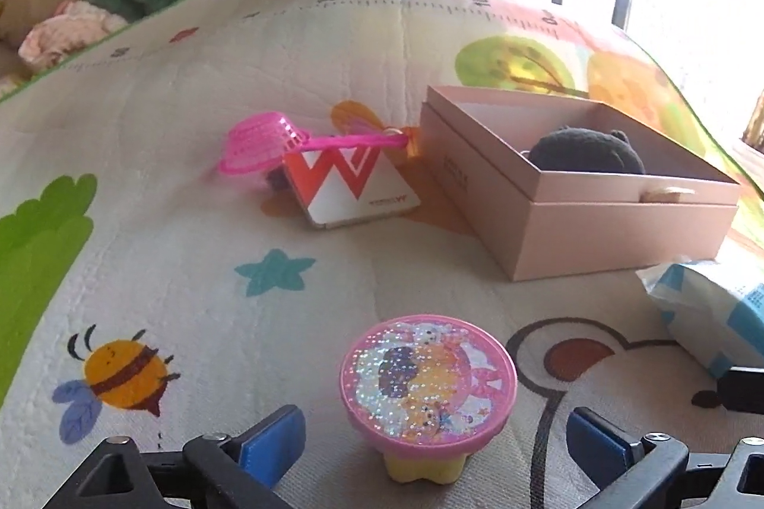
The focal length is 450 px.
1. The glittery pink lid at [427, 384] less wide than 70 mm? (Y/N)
Y
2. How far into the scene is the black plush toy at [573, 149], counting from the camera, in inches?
11.3 in
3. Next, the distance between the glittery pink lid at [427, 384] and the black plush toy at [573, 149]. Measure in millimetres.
225 mm
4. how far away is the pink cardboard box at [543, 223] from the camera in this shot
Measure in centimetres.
23.2 cm
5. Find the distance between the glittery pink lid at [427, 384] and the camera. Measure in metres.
0.134 m
